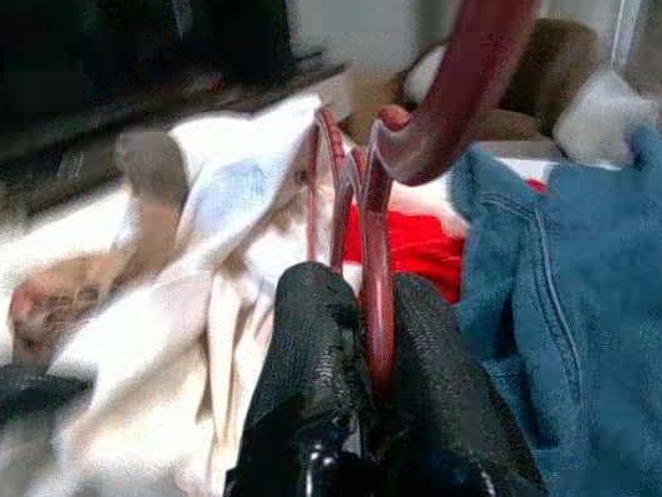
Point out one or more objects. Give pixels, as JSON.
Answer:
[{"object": "hanger", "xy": [471, 65]}]

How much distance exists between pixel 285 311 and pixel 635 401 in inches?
9.50

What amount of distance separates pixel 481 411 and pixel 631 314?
268 mm

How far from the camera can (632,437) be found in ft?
0.77

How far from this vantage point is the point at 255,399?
6.6 centimetres

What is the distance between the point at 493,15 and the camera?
1.93 inches

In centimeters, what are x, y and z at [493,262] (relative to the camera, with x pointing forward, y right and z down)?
(34.4, 11.2, 1.0)

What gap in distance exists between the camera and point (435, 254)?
35.3 centimetres

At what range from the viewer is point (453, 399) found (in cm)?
6.2

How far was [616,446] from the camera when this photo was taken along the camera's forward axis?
0.758 ft

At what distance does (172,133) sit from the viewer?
0.28m

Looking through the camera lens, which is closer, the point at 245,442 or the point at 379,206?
the point at 245,442

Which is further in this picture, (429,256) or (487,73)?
(429,256)

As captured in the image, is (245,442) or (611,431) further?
(611,431)

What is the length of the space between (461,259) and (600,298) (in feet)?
0.32

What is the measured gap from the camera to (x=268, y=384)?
65 mm

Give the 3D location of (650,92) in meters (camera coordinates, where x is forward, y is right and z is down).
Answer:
(1.070, 0.684, -0.334)
